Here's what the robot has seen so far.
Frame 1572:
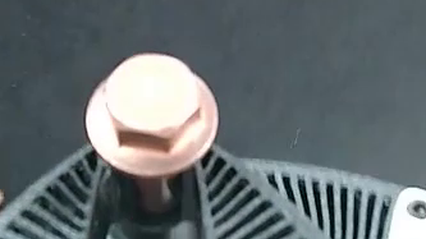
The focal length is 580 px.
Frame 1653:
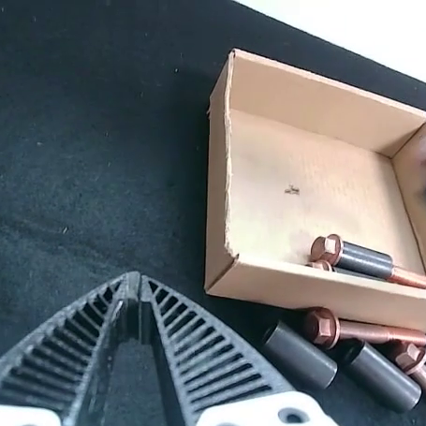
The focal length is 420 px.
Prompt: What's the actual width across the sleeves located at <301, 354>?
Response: Somewhere near 22 millimetres.

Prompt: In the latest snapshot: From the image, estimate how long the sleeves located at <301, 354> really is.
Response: 48 millimetres, roughly.

